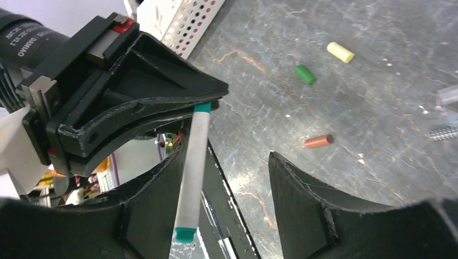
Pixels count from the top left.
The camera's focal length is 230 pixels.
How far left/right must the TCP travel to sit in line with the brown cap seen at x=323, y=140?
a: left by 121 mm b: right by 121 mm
b: right by 121 mm

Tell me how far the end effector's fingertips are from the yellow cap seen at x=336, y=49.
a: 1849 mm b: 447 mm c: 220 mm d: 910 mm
c: 220 mm

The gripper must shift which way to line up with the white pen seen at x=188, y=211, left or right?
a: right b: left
b: left

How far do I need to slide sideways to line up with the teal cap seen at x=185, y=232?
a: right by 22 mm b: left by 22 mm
b: left by 22 mm

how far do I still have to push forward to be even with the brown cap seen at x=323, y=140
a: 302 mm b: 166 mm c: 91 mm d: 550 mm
c: 91 mm

